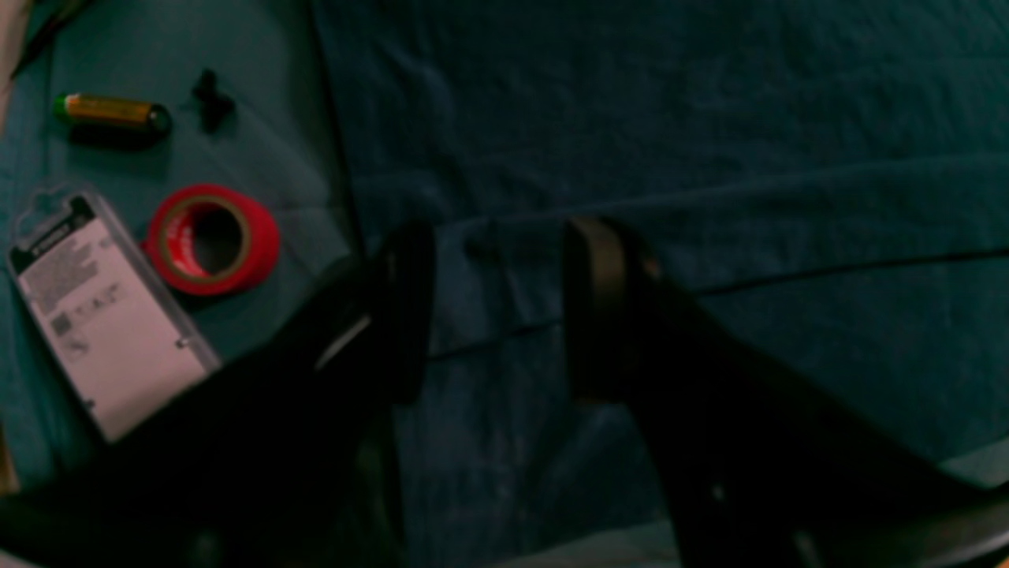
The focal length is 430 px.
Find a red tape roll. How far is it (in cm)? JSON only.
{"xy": [205, 210], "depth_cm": 18.6}
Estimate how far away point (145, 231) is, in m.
0.195
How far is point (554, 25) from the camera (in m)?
0.199
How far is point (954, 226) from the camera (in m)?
0.195
